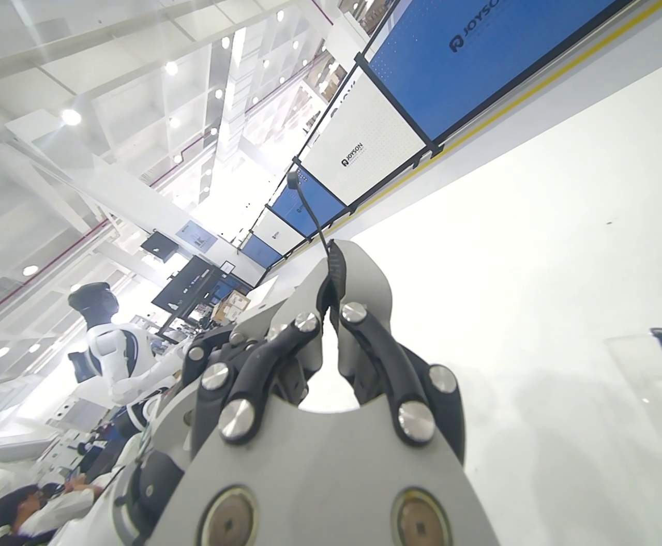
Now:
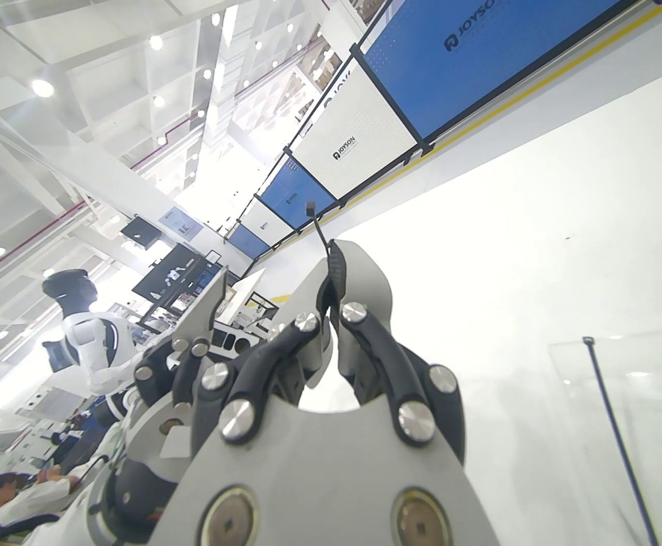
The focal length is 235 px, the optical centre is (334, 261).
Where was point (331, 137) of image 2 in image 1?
[338, 145]
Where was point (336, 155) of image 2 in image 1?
[344, 162]
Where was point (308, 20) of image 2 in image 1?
[313, 36]
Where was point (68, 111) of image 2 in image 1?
[92, 136]
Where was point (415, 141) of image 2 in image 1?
[423, 144]
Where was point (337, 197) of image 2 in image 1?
[347, 204]
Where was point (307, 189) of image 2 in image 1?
[317, 197]
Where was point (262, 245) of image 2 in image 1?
[275, 254]
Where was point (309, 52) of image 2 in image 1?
[315, 66]
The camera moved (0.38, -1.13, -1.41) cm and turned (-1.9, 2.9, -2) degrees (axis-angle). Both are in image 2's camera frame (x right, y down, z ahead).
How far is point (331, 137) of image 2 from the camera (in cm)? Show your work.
Same point in image 1: (338, 145)
Lens distortion: small
With the camera's turn undone = (338, 145) rotated by (1.9, -2.9, 2) degrees = (330, 135)
Parallax in y = 135 - 137 = -2 px, too small to triangulate
Depth by eye ~ 252.0 cm
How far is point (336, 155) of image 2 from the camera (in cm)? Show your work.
Same point in image 1: (344, 162)
Lens distortion: small
With the camera's turn undone = (344, 162) rotated by (1.9, -2.9, 2) degrees = (336, 153)
Parallax in y = 153 - 155 = -2 px, too small to triangulate
Depth by eye ~ 265.6 cm
